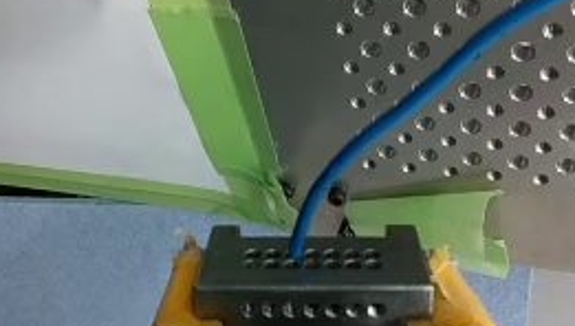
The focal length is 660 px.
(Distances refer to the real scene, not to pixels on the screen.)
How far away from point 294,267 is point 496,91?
18.5 cm

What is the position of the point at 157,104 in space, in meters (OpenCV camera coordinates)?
(-0.069, -0.031, 0.354)

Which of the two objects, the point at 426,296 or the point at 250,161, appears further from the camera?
the point at 250,161

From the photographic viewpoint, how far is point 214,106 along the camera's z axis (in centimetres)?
34.0

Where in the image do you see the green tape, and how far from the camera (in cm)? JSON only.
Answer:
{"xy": [205, 40], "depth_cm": 30.8}

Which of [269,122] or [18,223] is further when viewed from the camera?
[18,223]

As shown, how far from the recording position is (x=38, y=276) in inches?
19.89

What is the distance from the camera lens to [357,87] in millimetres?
298

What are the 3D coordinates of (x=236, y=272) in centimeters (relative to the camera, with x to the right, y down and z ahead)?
(-0.9, 1.9, 11.6)

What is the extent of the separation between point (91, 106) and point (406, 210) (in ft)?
0.606

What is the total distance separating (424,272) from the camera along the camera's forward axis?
0.115 meters

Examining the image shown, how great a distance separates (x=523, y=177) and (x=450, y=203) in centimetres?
3.7

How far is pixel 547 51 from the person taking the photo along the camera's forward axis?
0.832 feet

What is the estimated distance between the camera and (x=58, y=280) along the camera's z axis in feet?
1.653

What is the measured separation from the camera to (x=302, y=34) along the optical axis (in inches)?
11.28

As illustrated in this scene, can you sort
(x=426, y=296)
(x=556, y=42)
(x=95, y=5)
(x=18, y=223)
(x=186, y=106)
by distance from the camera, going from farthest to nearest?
(x=18, y=223) > (x=186, y=106) > (x=95, y=5) > (x=556, y=42) > (x=426, y=296)

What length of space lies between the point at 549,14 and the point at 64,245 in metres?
0.371

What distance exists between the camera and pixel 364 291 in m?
0.112
